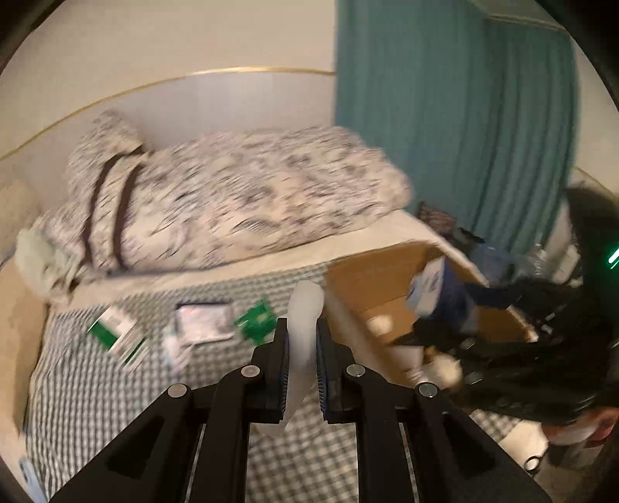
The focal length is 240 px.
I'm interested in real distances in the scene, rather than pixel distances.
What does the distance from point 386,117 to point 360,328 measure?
1476 millimetres

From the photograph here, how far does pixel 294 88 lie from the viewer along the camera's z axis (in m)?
0.984

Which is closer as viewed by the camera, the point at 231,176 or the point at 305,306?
the point at 305,306

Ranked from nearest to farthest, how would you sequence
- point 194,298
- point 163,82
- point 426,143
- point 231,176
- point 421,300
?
1. point 421,300
2. point 194,298
3. point 231,176
4. point 163,82
5. point 426,143

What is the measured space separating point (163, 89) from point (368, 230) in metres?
1.152

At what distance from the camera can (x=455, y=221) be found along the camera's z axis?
1.827 meters

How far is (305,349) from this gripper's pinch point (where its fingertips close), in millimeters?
18

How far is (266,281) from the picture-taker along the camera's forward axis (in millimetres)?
531

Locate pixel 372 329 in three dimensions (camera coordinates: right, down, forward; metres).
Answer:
(0.084, 0.075, 0.263)

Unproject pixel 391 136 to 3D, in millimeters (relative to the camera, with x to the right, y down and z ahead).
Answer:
(604, -854, 1338)

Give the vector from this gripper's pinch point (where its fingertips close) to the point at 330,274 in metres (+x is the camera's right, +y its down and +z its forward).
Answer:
(0.043, -0.021, 0.209)

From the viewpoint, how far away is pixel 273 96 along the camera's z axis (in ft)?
3.224

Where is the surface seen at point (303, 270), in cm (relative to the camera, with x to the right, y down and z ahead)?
(0.6, 1.3, 56.2)

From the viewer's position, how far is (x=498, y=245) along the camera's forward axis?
1618 mm

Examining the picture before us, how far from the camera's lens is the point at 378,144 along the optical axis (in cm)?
135.8

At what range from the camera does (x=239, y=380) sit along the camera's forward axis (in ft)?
0.237

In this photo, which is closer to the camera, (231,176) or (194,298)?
(194,298)

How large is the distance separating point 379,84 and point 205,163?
1.208 meters

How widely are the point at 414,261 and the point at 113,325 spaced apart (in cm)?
56.7

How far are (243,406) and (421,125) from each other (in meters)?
1.853

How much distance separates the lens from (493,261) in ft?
4.433

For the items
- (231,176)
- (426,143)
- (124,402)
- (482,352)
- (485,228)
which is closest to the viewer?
(482,352)

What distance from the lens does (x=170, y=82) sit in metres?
0.768

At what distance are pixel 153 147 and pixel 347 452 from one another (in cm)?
136.2

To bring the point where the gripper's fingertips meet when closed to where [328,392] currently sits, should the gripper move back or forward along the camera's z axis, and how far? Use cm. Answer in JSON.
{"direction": "back", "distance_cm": 5.8}

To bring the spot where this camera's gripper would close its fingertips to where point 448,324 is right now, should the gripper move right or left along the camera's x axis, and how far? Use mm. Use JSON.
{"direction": "right", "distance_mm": 92}

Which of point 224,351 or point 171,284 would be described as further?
point 171,284
